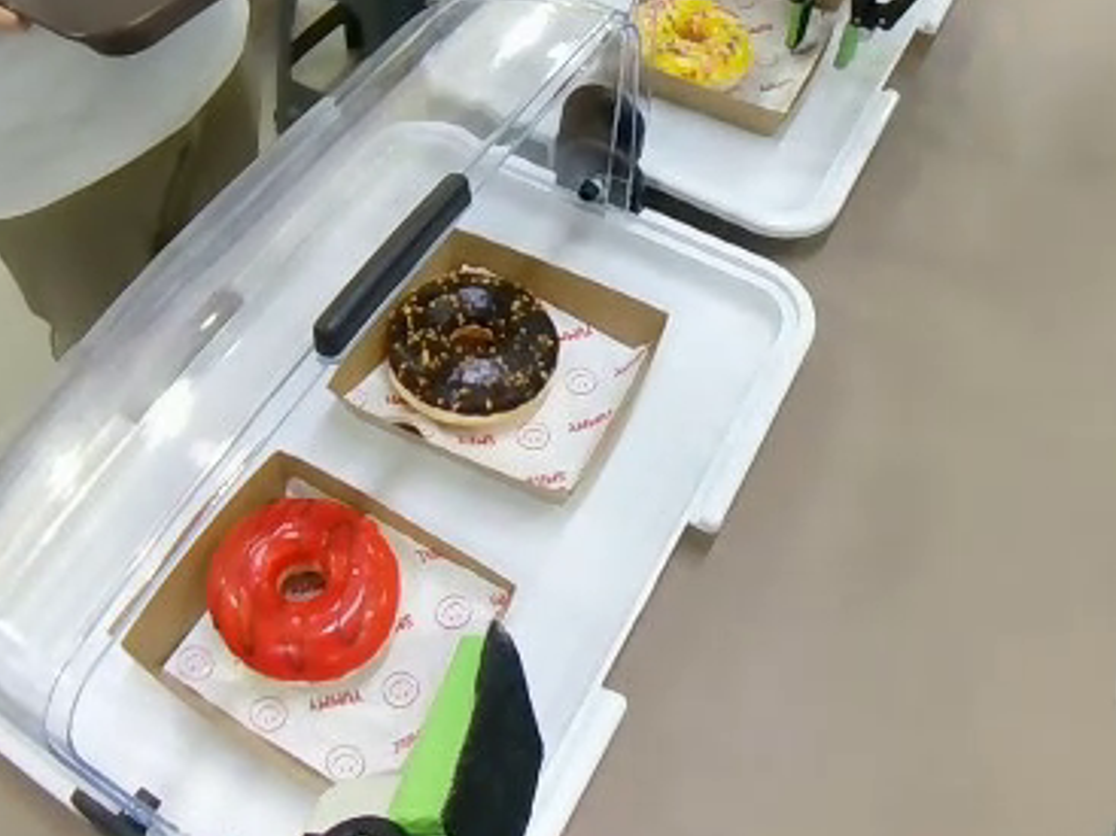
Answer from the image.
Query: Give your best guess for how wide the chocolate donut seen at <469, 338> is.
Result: approx. 9.1 centimetres
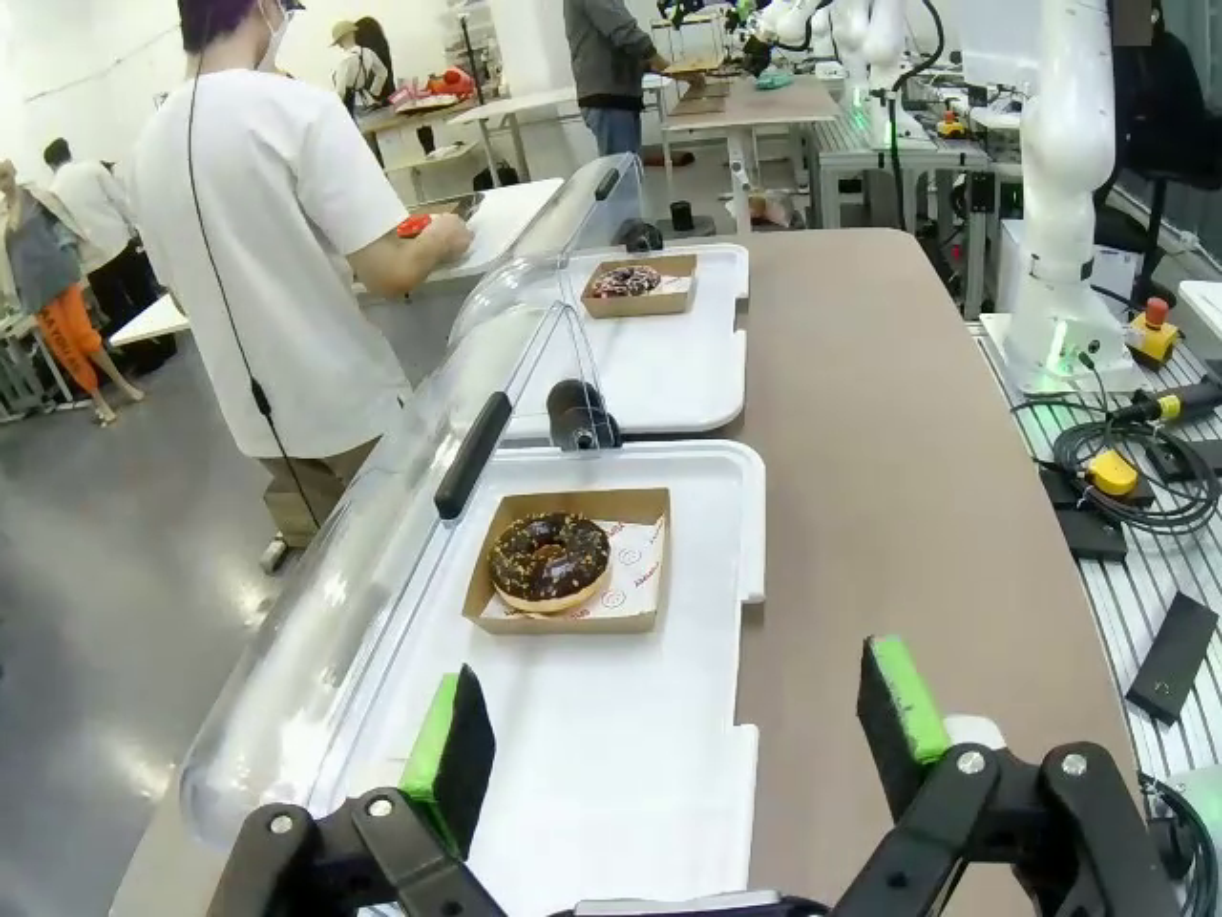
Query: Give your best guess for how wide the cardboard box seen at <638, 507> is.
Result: approx. 14.8 centimetres
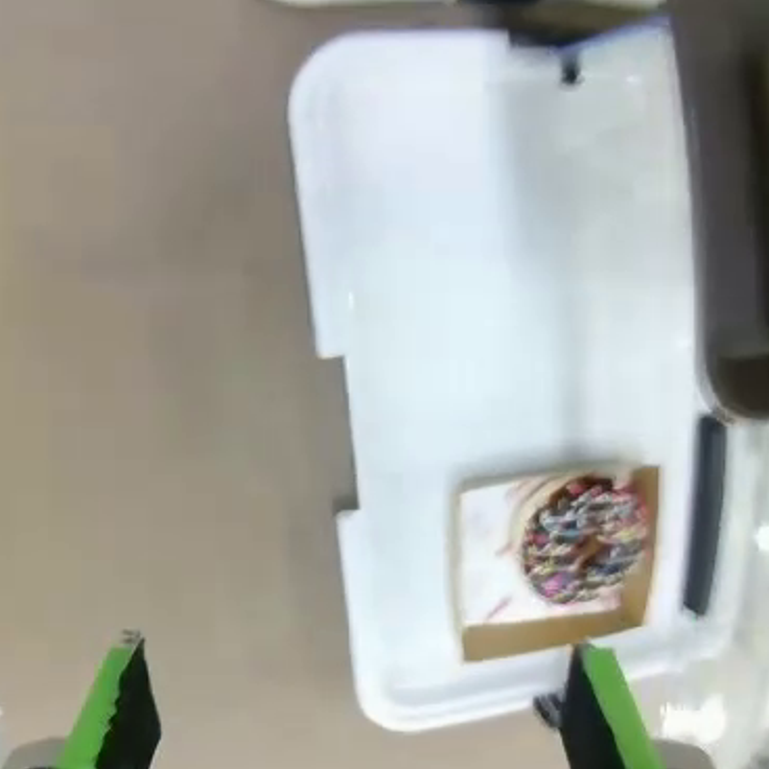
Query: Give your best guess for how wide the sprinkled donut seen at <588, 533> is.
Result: approx. 9.0 centimetres
